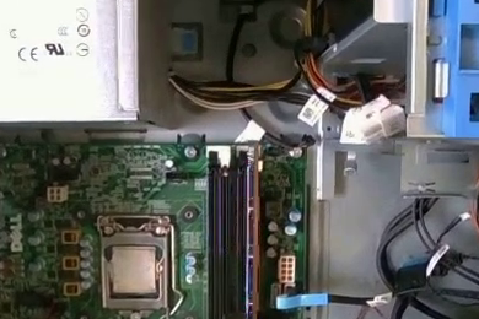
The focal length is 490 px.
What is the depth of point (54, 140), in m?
0.340
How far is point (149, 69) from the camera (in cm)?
22.1
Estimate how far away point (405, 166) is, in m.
0.294
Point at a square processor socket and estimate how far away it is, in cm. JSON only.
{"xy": [138, 244], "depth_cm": 33.7}
